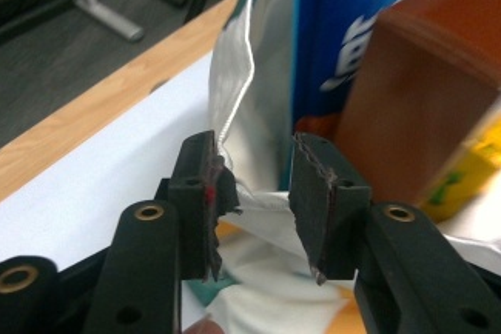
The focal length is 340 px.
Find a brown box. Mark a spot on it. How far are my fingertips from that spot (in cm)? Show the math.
Where the fingertips would meet: at (252, 172), depth ≈ 11.4 cm
Brown box: at (458, 37), depth ≈ 12.1 cm
Forward = object depth − fingertip depth = 12.1 − 11.4 = 0.7 cm
Right of the fingertips ≈ 7.6 cm
Down from the fingertips ≈ -4.8 cm
Total distance = √(forward² + right² + down²) = √(0.7² + 7.6² + (-4.8)²) = 9.0 cm
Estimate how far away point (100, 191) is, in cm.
29.8
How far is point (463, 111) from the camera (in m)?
0.13
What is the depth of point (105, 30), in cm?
153.9
